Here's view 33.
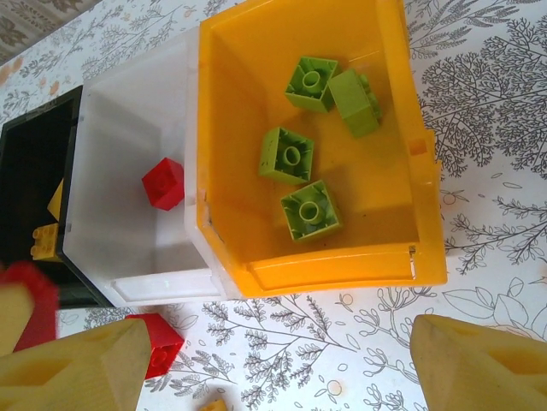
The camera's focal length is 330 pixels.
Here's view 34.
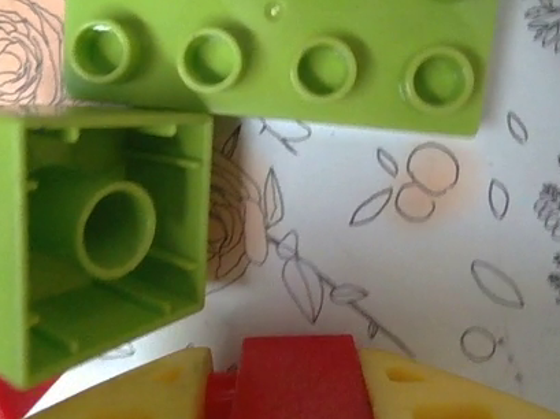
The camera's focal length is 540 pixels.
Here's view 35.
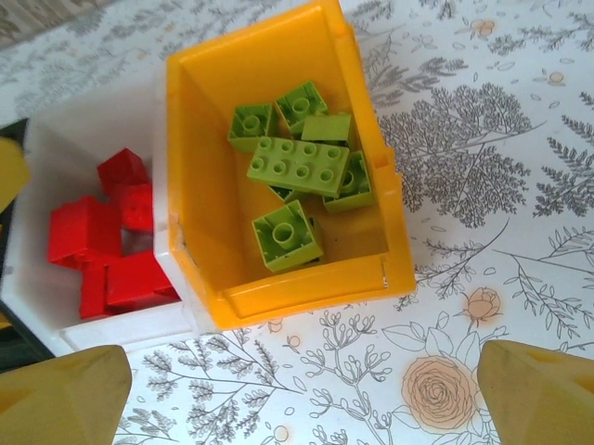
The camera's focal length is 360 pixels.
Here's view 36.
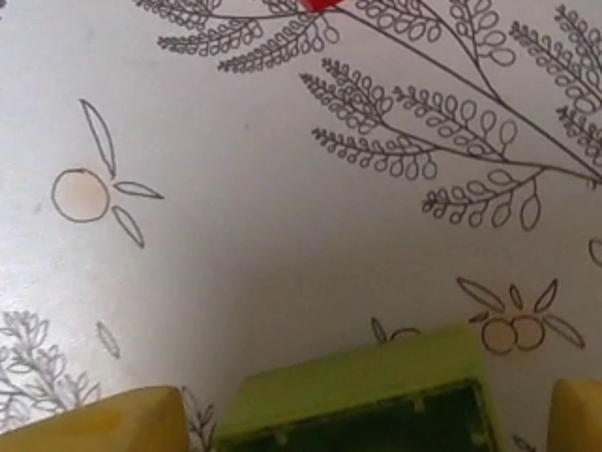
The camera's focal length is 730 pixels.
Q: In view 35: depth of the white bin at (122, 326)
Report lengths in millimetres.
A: The camera is 230 mm from the white bin at (122, 326).
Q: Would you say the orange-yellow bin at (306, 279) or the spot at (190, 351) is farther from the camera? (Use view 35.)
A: The spot at (190, 351) is the more distant one.
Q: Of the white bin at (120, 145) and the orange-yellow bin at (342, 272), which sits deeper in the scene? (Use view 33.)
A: My answer is the white bin.
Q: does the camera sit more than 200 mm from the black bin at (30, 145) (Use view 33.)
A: Yes.
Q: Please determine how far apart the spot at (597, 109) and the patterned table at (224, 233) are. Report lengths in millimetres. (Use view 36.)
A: About 56 mm, straight-line.
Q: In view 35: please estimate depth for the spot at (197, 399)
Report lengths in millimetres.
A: Approximately 244 mm.
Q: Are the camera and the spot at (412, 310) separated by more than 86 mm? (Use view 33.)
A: Yes.
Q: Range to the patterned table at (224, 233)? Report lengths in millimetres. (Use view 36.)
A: Estimated at 107 mm.
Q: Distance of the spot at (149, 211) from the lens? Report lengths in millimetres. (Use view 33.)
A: It's 303 mm away.
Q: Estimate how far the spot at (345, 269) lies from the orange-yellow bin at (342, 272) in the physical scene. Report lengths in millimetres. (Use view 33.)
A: About 3 mm, straight-line.
